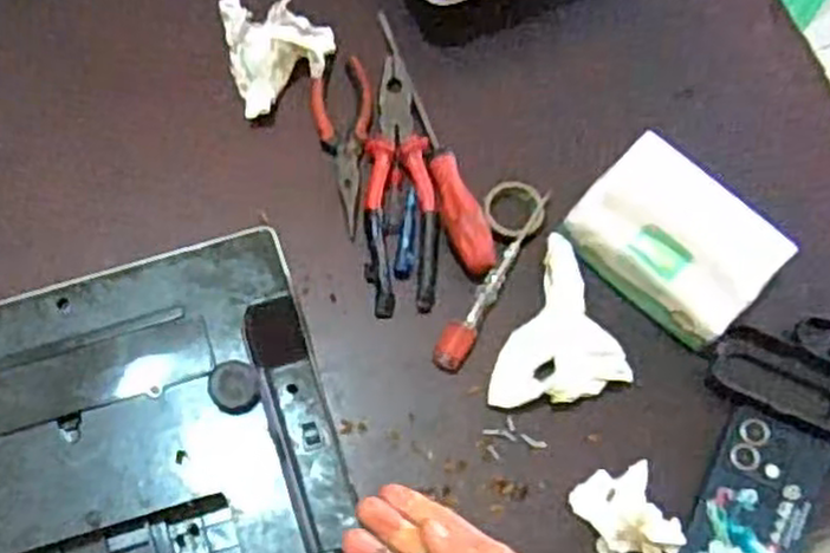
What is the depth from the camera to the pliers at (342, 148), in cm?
70.1
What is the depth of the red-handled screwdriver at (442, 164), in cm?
69.6
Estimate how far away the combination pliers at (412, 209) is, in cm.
68.3
